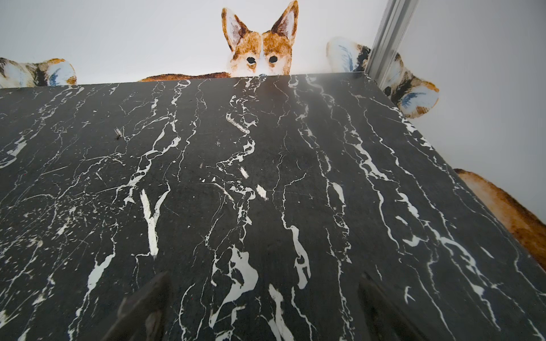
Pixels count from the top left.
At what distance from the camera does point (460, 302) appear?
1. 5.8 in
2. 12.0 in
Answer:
1
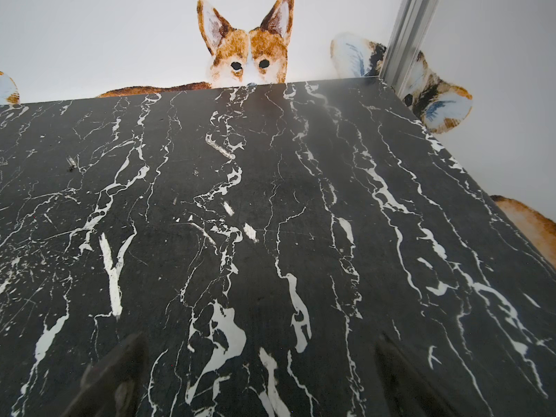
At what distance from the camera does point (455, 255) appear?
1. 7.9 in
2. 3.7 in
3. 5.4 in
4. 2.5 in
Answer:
1
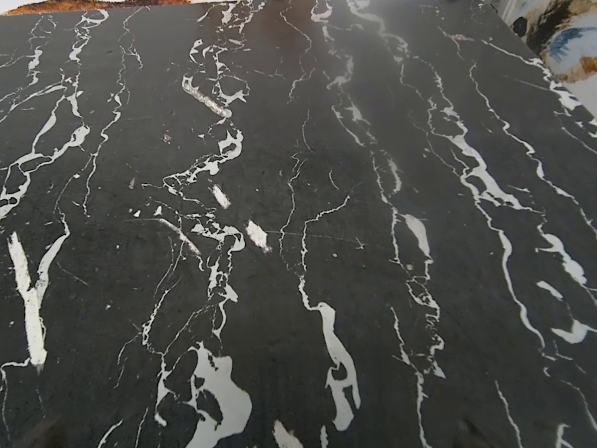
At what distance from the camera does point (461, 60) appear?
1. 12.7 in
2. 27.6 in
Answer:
1
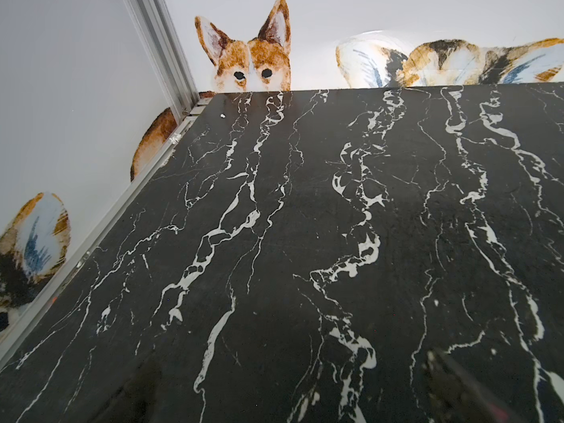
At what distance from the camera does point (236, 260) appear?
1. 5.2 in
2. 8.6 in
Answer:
2
